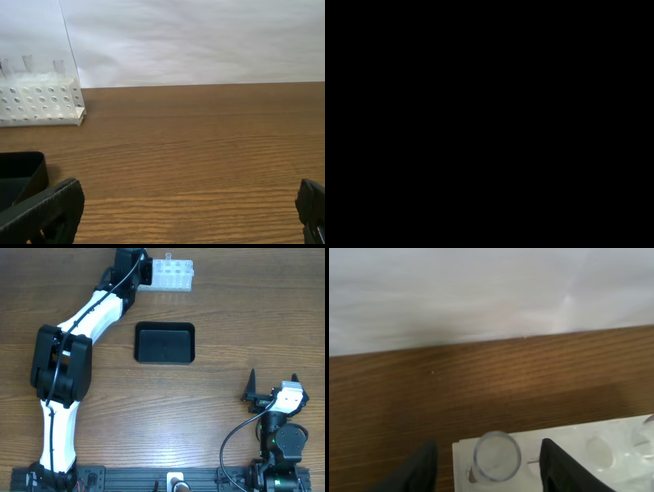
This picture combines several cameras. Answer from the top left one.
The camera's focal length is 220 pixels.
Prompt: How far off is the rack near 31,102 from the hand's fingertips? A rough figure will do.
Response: 444 millimeters.

